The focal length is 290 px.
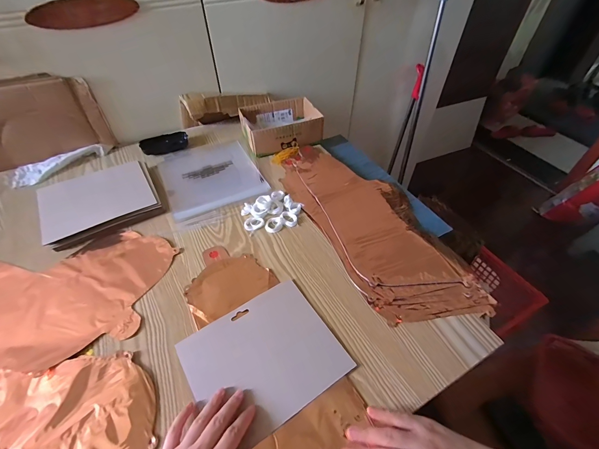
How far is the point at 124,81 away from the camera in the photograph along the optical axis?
692mm

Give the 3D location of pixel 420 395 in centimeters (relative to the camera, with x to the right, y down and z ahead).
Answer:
(15.2, 21.6, 37.1)

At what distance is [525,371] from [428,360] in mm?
583

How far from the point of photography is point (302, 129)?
71.0cm

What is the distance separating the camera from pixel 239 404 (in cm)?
35.2

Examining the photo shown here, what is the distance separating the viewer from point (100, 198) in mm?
604

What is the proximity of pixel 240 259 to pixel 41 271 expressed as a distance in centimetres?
34.0

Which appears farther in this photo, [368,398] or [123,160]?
[123,160]

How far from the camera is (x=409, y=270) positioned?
493 millimetres

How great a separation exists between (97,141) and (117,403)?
0.63 meters

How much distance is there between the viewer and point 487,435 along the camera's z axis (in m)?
0.67

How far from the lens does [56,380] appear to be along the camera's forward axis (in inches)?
15.05

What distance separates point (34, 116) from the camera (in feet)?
2.12

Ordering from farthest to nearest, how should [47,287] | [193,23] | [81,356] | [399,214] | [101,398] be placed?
1. [193,23]
2. [399,214]
3. [47,287]
4. [81,356]
5. [101,398]

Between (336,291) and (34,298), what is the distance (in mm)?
485

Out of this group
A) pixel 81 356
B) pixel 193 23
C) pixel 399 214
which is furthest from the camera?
pixel 193 23

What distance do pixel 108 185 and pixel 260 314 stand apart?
444 mm

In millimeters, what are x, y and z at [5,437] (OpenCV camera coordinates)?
(-341, 247, 341)

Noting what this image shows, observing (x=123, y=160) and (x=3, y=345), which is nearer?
(x=3, y=345)

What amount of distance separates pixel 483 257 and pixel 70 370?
0.98 meters

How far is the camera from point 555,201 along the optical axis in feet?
5.55

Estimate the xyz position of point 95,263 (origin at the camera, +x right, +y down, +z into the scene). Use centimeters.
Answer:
(-35.6, 6.8, 51.3)

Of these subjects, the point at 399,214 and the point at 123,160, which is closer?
the point at 399,214
